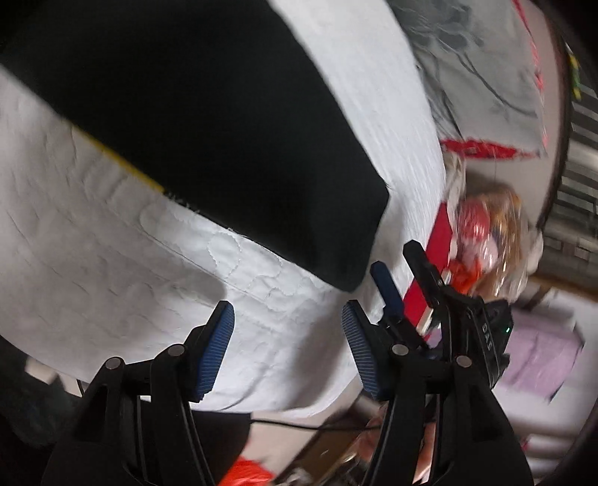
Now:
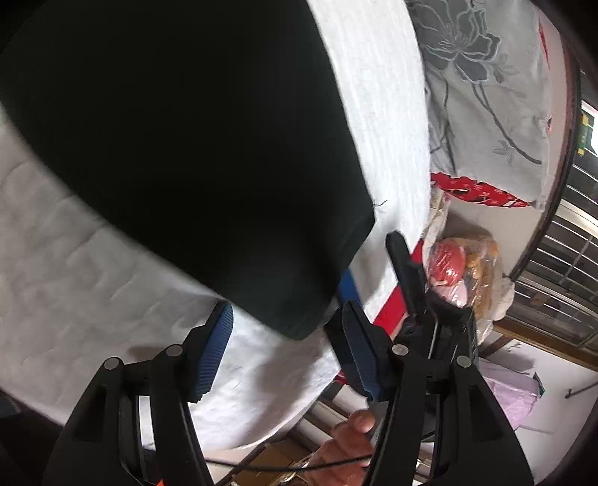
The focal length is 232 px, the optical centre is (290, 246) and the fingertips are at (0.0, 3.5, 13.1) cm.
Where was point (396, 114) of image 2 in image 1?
[395, 103]
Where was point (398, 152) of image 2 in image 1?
[403, 133]
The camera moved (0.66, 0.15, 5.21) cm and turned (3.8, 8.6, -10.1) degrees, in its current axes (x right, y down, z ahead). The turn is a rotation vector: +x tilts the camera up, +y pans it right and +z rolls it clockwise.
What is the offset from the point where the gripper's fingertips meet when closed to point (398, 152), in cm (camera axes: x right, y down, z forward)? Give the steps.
Match in image 1: (403, 133)
Lens distortion: too large to triangulate
Estimated depth ≈ 21.4 cm
Right of the camera ≈ 11.6 cm
Down from the camera ≈ -10.1 cm
From the fingertips = (right, down, depth) - fingertips = (11.6, -10.1, 21.4) - (0.0, 3.5, 13.1) = (11.6, -13.6, 8.3) cm
Between the fingers? no
